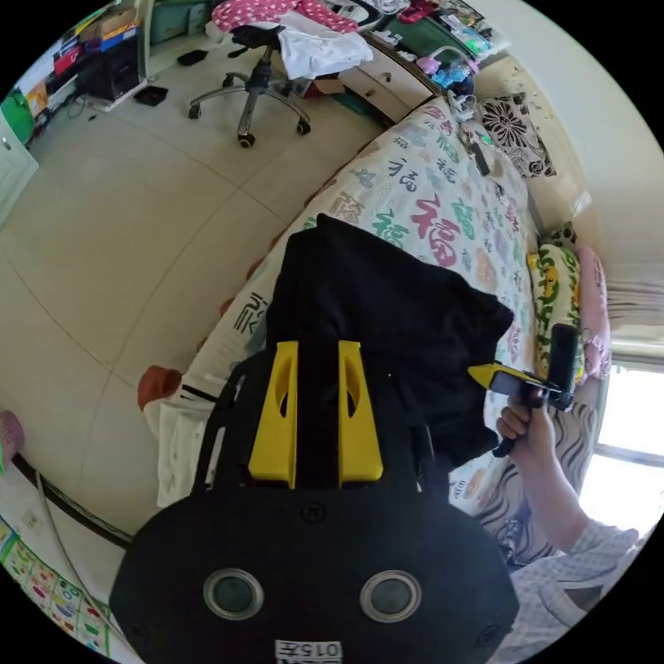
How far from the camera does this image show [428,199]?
2.078 feet

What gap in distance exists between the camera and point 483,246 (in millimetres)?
793

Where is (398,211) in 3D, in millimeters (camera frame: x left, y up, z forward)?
(-191, 339, 561)

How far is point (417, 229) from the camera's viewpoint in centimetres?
59.6

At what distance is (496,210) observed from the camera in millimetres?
926

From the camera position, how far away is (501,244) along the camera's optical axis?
0.900m

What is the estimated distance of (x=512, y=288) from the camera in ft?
3.051

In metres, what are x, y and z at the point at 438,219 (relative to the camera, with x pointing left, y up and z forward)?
(-0.361, 0.378, 0.648)

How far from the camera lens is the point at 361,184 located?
0.502 m

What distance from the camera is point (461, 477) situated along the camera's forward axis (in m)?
0.741

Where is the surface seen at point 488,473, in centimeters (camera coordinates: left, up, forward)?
(-89.2, -77.8, 90.4)

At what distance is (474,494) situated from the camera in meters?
0.847
